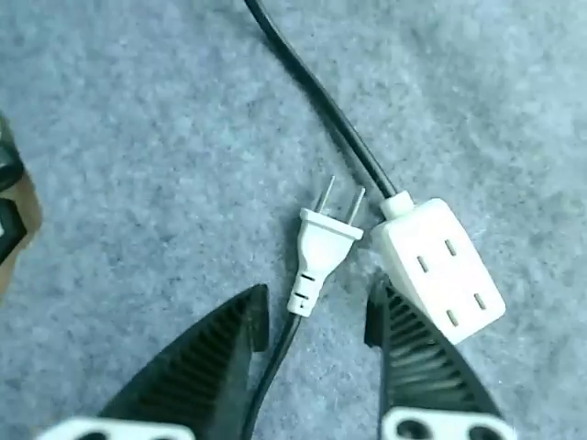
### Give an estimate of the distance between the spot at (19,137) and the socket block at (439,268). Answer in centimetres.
I'd say 15.4 cm.

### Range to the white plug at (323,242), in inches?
The white plug at (323,242) sits about 5.9 in away.

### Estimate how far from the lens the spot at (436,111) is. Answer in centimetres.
16.7 cm or so.

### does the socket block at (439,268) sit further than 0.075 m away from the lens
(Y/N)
Y

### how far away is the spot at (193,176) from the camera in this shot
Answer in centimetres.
That's 15.3 cm.

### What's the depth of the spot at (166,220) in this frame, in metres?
Its depth is about 0.151 m.

